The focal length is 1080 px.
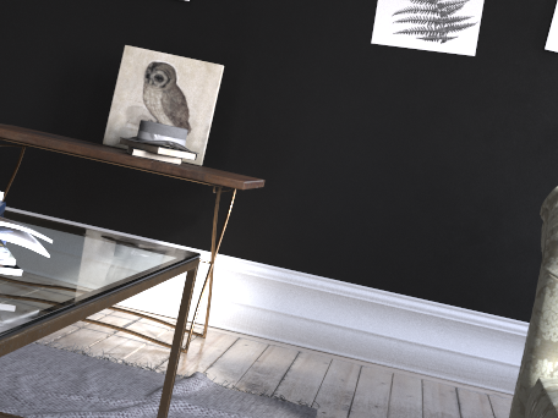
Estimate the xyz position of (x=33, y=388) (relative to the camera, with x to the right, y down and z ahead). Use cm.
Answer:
(-74, 54, 332)

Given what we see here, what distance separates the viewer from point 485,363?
189 inches

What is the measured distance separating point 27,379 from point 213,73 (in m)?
1.74

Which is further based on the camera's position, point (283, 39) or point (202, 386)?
point (283, 39)

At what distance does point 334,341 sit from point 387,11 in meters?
1.50

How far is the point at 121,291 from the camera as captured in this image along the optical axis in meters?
2.10

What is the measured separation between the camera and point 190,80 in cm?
466

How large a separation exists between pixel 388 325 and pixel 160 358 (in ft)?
3.96

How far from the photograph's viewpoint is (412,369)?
15.9ft

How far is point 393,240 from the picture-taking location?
4.87 metres

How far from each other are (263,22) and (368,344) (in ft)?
5.00

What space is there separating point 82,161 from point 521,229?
202 centimetres

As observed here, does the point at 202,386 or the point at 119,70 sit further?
the point at 119,70

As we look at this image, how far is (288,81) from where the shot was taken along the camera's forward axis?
4.90 metres

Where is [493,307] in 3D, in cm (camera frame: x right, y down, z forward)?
(96, 44, 482)

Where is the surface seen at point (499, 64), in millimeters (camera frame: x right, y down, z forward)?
(981, -643, 4776)

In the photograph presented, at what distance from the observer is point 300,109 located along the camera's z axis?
4896mm

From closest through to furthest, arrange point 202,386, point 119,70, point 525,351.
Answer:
point 525,351 → point 202,386 → point 119,70

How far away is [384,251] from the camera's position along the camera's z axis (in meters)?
4.87

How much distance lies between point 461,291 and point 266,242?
2.99 feet

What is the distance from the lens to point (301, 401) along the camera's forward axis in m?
3.87

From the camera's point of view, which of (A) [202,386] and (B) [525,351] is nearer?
(B) [525,351]

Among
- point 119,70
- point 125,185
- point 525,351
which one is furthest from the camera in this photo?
point 125,185
